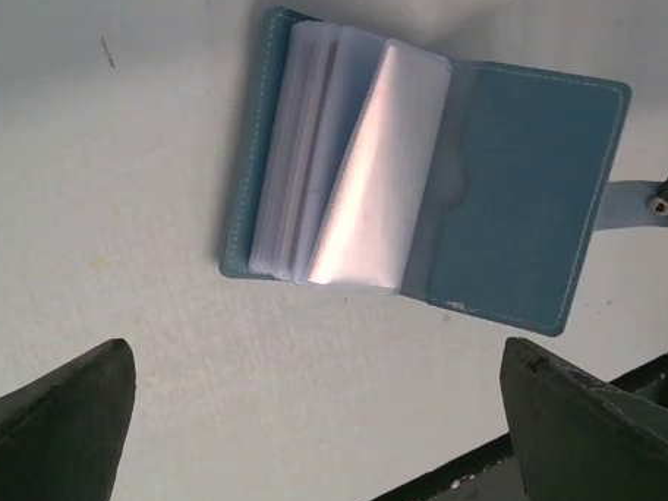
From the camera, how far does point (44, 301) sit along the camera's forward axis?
227 millimetres

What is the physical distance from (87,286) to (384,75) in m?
0.14

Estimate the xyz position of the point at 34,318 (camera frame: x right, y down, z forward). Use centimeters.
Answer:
(-11.0, 2.5, 22.7)

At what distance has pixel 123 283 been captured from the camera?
23.9cm

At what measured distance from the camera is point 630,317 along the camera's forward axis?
1.259ft

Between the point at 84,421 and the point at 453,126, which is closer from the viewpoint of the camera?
the point at 84,421

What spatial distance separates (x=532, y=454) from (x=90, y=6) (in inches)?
7.56

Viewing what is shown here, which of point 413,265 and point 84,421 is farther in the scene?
point 413,265

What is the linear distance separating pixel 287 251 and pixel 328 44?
8.0 cm

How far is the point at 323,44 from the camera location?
23.7 centimetres

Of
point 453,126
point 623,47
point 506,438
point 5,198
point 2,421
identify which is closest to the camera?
point 2,421

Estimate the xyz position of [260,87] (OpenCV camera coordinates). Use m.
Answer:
(-0.029, -0.062, 0.244)

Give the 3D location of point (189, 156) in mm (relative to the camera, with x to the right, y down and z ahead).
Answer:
(-55, -35, 238)

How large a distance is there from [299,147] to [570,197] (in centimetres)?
10.2

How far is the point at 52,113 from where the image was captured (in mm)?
213

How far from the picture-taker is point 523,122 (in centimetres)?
23.2

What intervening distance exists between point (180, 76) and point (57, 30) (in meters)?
0.04

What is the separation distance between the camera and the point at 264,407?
0.28 meters

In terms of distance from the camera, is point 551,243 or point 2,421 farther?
point 551,243

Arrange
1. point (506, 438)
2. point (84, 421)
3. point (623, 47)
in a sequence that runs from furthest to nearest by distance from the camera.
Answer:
point (506, 438), point (623, 47), point (84, 421)

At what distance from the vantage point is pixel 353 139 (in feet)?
0.77

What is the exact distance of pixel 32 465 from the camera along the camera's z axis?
0.312 feet

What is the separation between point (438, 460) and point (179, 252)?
0.622ft
